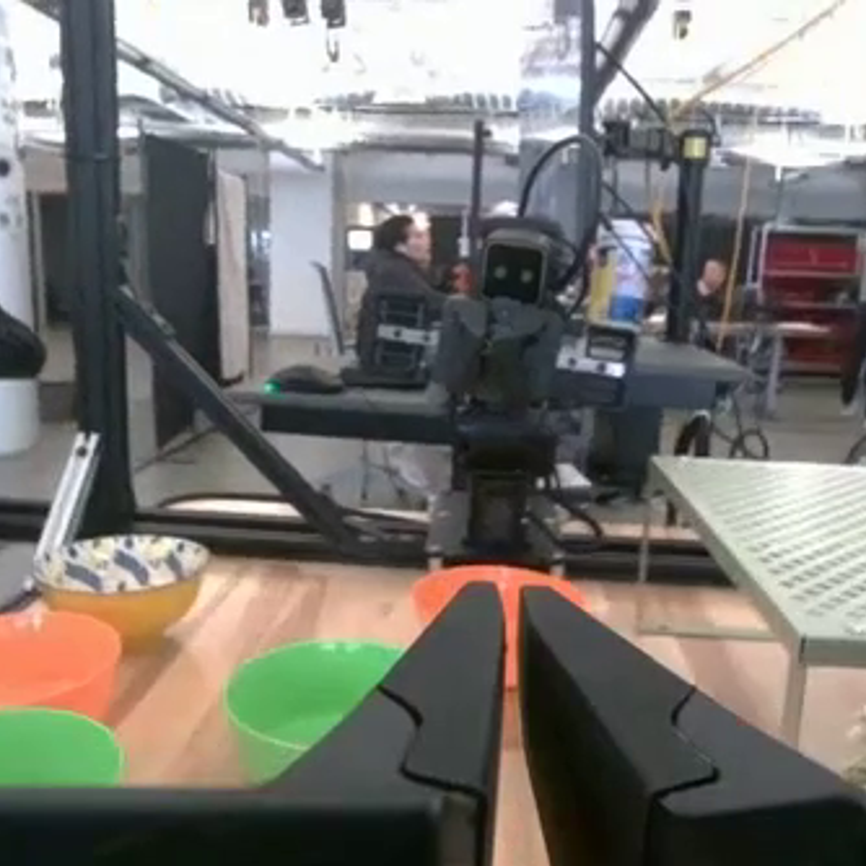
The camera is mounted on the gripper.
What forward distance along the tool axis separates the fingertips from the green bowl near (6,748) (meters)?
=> Around 0.252 m
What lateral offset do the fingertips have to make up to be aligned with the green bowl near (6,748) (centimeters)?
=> Left: 22.5 cm
